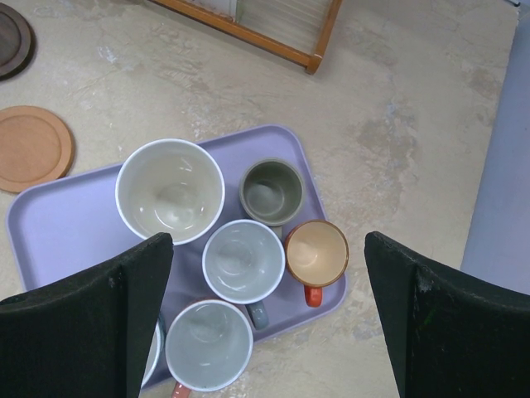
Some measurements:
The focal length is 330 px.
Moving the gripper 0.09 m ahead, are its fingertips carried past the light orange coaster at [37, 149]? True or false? False.
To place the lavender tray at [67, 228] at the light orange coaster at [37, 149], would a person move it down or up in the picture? Up.
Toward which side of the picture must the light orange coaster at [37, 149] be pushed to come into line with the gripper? Right.
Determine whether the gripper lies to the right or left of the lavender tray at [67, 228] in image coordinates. Right.
